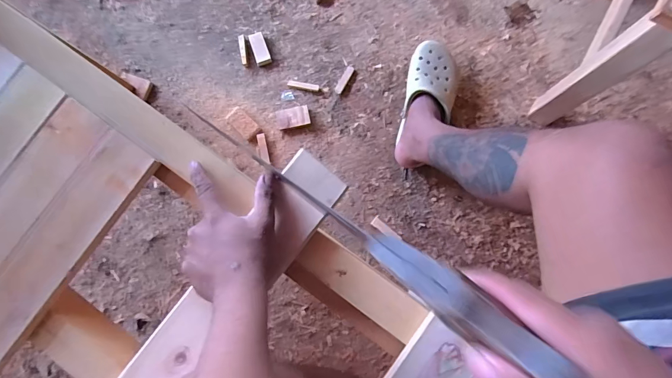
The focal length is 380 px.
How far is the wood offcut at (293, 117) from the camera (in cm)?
89.1
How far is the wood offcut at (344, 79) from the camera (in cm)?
91.6
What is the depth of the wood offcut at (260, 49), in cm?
92.9
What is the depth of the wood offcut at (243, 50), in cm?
93.1
